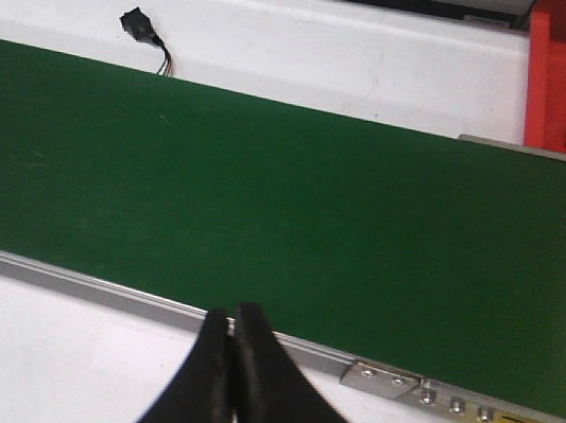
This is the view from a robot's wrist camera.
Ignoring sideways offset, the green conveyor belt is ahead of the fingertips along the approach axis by 6.3 in.
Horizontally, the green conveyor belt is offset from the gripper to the right.
